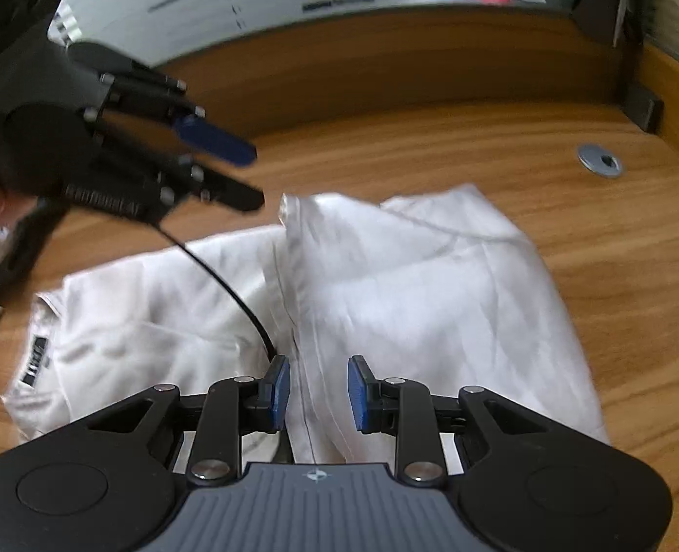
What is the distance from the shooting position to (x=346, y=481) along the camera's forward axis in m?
0.052

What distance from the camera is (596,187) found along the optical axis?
274 millimetres

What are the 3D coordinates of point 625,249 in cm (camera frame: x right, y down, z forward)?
(23.2, -2.3, 22.8)

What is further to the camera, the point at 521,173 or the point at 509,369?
the point at 521,173

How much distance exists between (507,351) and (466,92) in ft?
1.098

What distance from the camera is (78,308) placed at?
0.901 ft

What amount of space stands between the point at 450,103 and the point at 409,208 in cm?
21.3

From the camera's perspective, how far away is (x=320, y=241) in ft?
0.816

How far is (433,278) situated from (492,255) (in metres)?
0.044

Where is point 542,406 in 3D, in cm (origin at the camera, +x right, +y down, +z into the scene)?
(11.0, 6.9, 16.6)

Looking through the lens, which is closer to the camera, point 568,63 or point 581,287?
point 581,287

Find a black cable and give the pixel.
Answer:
(226,286)

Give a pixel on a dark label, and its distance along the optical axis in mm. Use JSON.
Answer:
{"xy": [39, 348], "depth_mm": 259}

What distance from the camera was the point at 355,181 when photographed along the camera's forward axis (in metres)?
0.328

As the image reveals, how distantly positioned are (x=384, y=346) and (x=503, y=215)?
140 millimetres

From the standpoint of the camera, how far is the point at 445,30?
325 mm

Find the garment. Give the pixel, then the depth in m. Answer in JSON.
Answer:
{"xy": [416, 291], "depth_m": 0.220}

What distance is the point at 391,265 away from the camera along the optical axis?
0.770 feet

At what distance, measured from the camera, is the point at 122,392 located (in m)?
0.213

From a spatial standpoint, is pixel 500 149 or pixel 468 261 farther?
pixel 500 149
